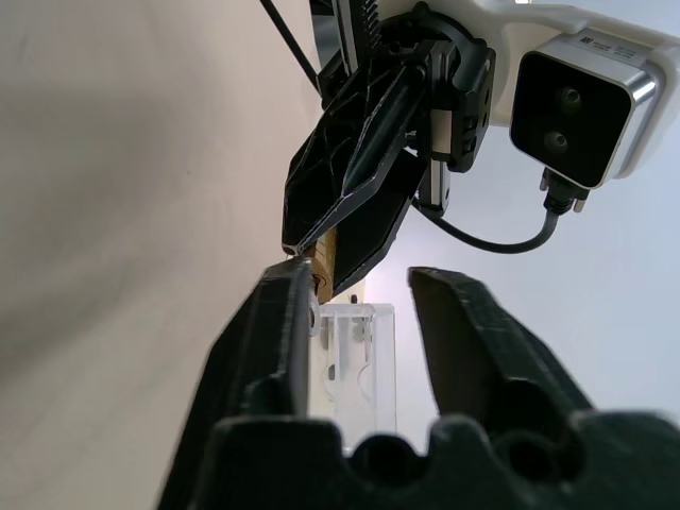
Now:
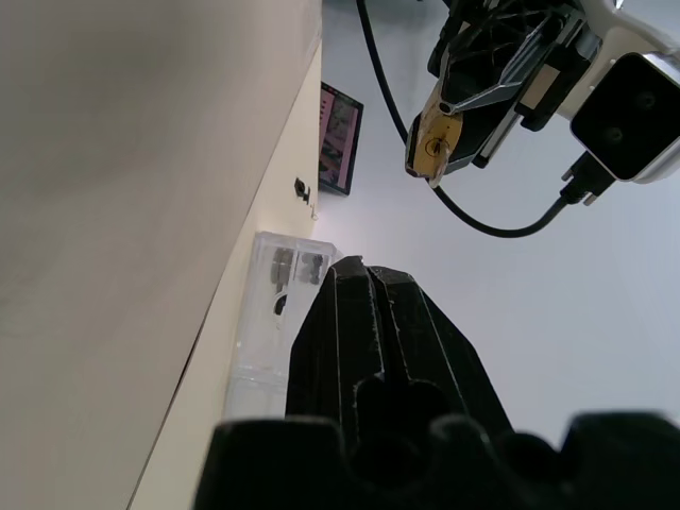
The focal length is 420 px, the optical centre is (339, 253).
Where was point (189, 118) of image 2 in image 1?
[154, 242]
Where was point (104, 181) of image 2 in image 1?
[46, 343]
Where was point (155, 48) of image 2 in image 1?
[81, 200]
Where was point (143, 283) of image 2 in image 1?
[138, 415]
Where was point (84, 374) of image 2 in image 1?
out of view
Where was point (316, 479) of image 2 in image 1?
on the gripper
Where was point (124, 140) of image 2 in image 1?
[64, 296]
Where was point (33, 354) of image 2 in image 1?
out of view
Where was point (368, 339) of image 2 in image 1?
on the gripper
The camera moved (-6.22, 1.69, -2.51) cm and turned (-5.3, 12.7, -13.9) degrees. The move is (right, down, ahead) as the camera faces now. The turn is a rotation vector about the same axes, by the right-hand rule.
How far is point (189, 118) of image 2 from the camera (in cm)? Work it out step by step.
Same point in image 1: (154, 242)
Lens distortion: small
With the camera's turn undone = (154, 242) rotated by (5.3, -12.7, 13.9) degrees = (41, 136)
Parallax in x = 41 - 189 = -148 px
Pixels from centre = 41 - 339 = -298 px
Depth = (focal length * move right - pixels from centre * move ahead) / parallax = (420 * (-6.22) - (-298) * (-2.51)) / (-148) = (-2612.4 - 747.98) / (-148) = -3360.38 / (-148) = 22.7 cm
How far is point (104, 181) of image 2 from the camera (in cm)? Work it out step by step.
Same point in image 1: (46, 343)
Lens distortion: too large to triangulate
Depth by eye ~ 15.9 cm
